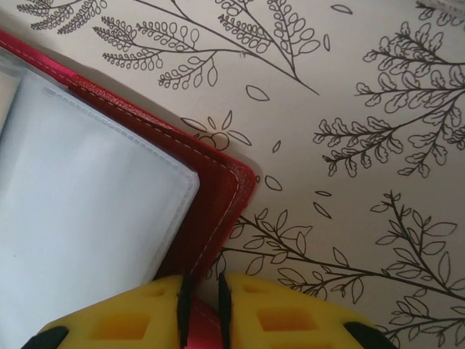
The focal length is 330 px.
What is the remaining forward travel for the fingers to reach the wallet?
0.008 m.
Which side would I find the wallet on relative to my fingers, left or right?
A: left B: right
A
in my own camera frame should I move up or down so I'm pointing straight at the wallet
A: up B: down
A
